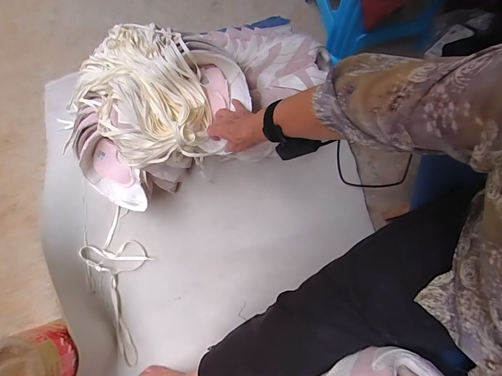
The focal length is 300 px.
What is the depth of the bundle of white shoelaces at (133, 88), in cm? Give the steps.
Endpoints: (140, 25), (140, 169)
Real size ≈ 30.6 cm
Size in pixels = 169 − 25 = 144 px
Distance = focal length × real size / size in pixels = 300 × 30.6 / 144 = 63.8 cm
